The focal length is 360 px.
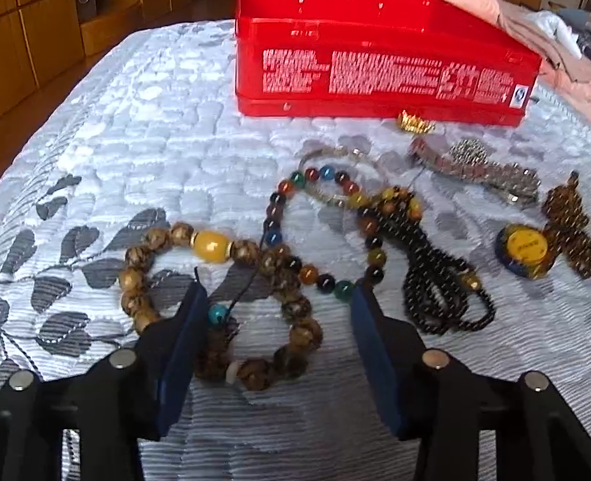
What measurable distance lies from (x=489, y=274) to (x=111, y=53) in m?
0.41

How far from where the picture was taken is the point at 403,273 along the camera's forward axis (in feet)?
0.49

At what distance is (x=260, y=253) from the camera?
5.61 inches

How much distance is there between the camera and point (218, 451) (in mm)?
96

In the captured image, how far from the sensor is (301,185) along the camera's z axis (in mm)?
176

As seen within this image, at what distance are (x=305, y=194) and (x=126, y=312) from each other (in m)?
0.10

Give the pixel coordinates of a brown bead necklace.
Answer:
[571,225]

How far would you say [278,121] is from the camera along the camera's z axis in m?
0.23

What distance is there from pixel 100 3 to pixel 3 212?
2.24m

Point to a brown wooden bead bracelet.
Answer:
[214, 300]

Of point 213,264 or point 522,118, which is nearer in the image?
point 213,264

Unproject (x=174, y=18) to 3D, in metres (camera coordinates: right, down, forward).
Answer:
(-0.850, -1.547, 2.056)

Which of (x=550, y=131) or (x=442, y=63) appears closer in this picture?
(x=442, y=63)

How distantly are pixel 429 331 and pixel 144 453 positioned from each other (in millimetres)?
110

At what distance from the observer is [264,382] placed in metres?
0.11

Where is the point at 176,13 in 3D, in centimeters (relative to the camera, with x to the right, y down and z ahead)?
(-88.4, -166.7, 215.6)

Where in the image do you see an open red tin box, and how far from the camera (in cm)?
[383, 79], 21.5 cm

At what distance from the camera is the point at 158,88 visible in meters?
0.26

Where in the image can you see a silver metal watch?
(487,167)

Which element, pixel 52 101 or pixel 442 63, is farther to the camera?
pixel 52 101

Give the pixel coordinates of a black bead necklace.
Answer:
(441, 283)

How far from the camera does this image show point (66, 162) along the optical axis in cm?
18.6

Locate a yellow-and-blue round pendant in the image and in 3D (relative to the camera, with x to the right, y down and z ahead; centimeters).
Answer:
(528, 251), at (11.6, 0.8, 15.2)
